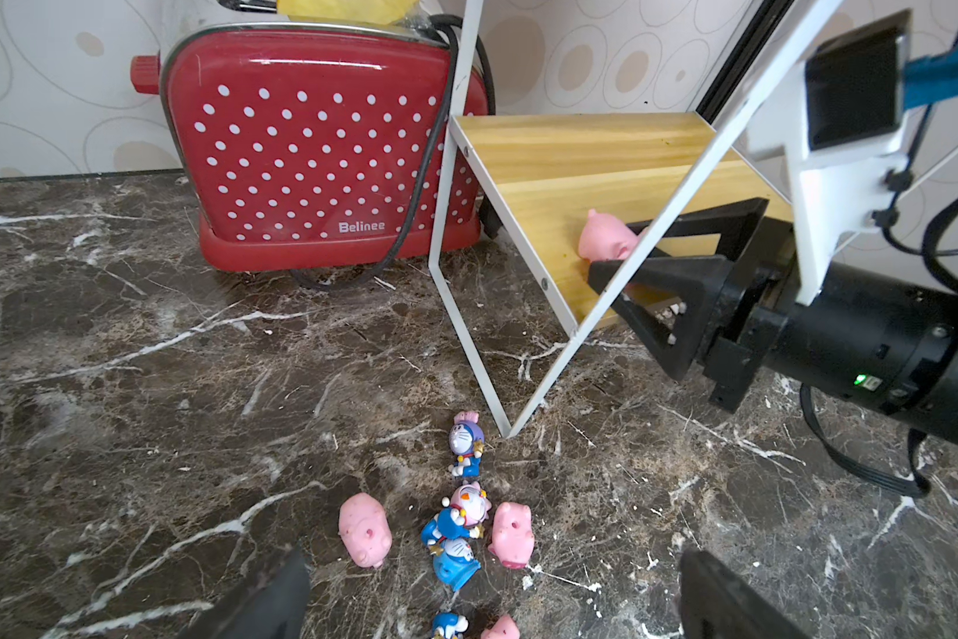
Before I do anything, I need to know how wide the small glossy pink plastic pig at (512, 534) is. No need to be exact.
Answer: 3 centimetres
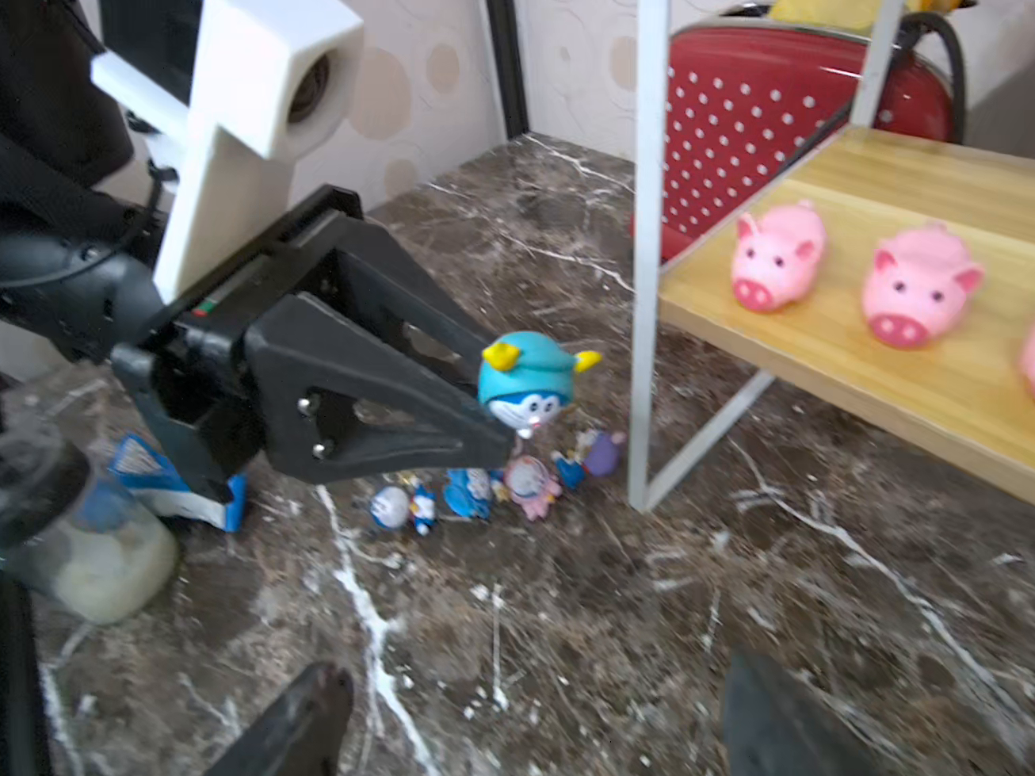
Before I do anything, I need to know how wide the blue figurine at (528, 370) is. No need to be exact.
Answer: 3 centimetres
